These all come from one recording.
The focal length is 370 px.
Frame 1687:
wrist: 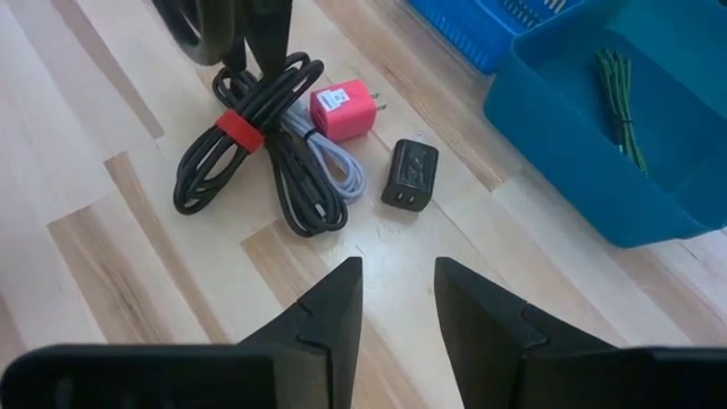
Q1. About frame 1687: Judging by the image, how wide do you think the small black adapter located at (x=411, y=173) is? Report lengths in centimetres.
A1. 3.0 cm

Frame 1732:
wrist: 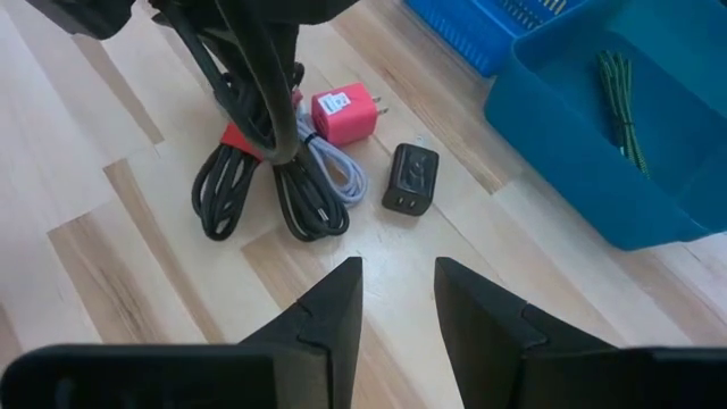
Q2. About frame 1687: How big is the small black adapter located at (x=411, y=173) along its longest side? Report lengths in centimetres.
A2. 4.8 cm

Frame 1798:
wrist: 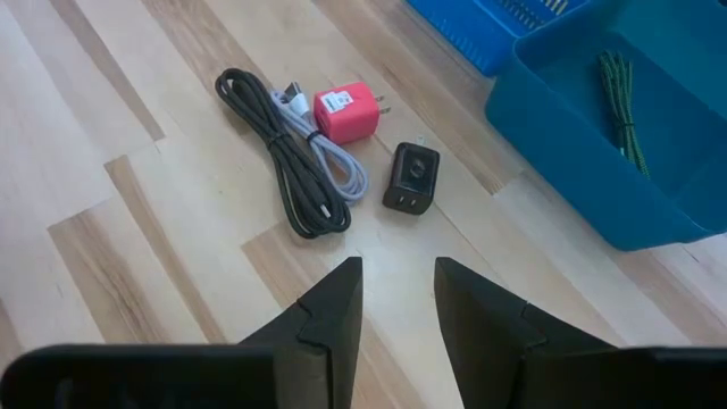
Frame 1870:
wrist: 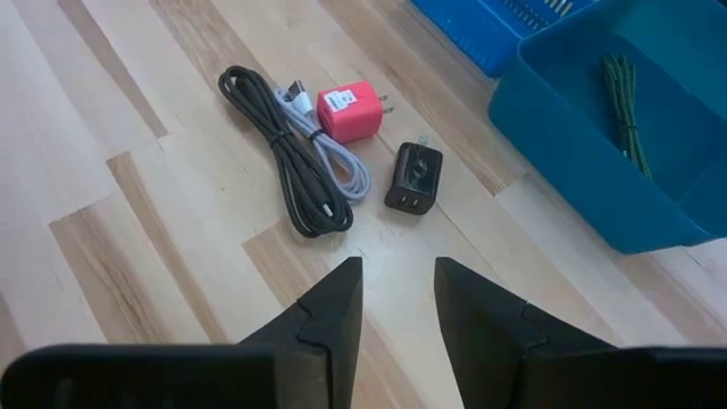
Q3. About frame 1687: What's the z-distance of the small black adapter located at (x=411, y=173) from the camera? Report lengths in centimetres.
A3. 24.8 cm

